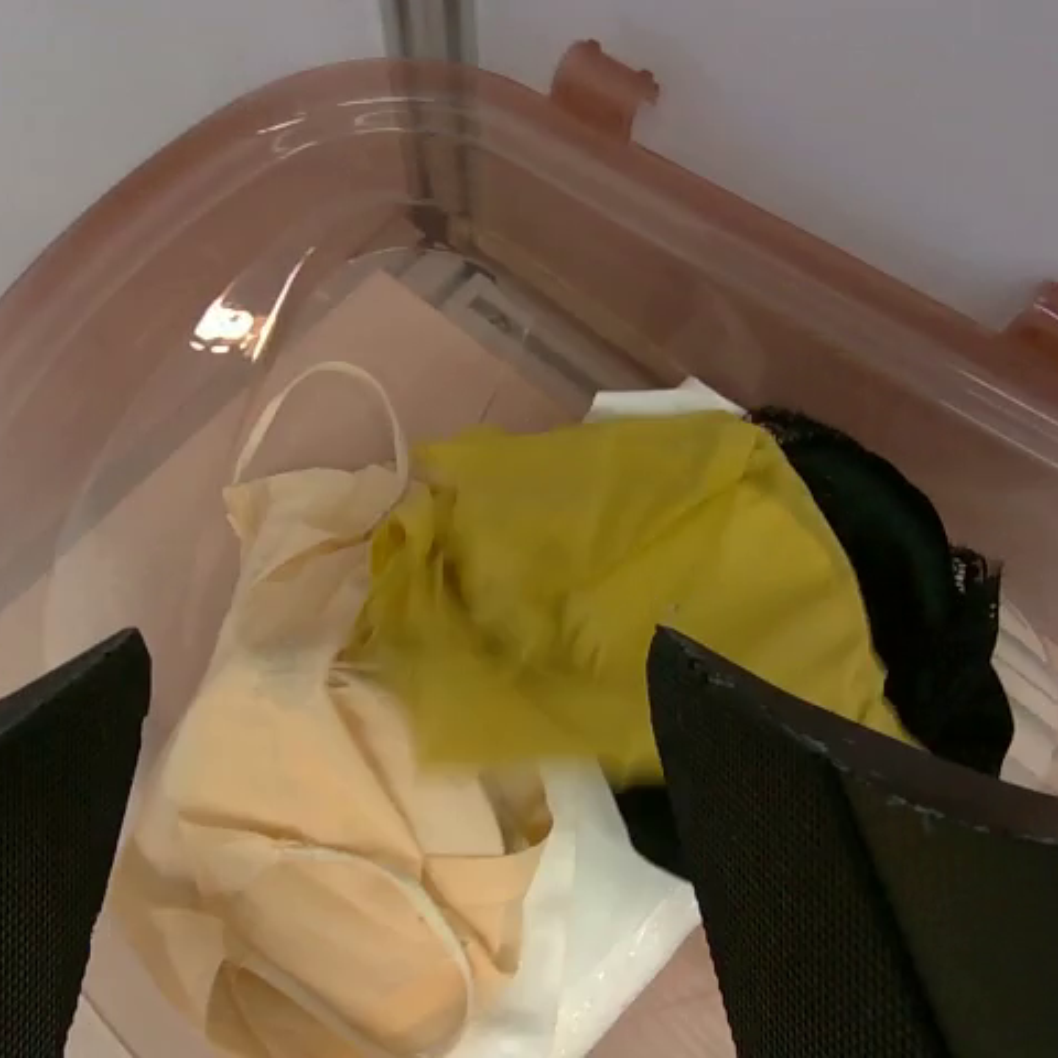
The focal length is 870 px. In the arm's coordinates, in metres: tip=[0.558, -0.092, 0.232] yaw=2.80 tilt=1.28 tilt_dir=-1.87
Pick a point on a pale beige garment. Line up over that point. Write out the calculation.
Pale beige garment: at (320, 836)
Going straight down, the gripper lands at: (444, 744)
Offset right in the picture ≈ -0.047 m
Offset up in the picture ≈ -0.020 m
Picture right, in the arm's axes = (cos(yaw), sin(yaw)) = (cos(2.80), sin(2.80)) = (-0.942, 0.335)
Picture up, in the arm's axes = (-sin(yaw), cos(yaw)) = (-0.335, -0.942)
Move = offset right × picture right + offset up × picture up = -0.047 × (-0.942, 0.335) + (-0.020) × (-0.335, -0.942) = (0.051, 0.003) m
Target = tip + move = (0.558, -0.092) + (0.051, 0.003) = (0.609, -0.089) m
Distance to move = √(0.051² + 0.003²) = 0.051 m
Already lined up (within 0.02 m)? 0.051 ≥ 0.02, so no
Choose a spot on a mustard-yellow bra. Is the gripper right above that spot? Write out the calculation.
Mustard-yellow bra: at (629, 574)
Going straight down, the gripper lands at: (444, 744)
Offset right in the picture ≈ 0.055 m
Offset up in the picture ≈ 0.046 m
Picture right, in the arm's axes = (cos(yaw), sin(yaw)) = (cos(2.80), sin(2.80)) = (-0.942, 0.335)
Picture up, in the arm's axes = (-sin(yaw), cos(yaw)) = (-0.335, -0.942)
Move = offset right × picture right + offset up × picture up = 0.055 × (-0.942, 0.335) + 0.046 × (-0.335, -0.942) = (-0.067, -0.025) m
Target = tip + move = (0.558, -0.092) + (-0.067, -0.025) = (0.491, -0.117) m
Distance to move = √((-0.067)² + (-0.025)²) = 0.072 m
Lined up (within 0.02 m)? 0.072 ≥ 0.02, so no
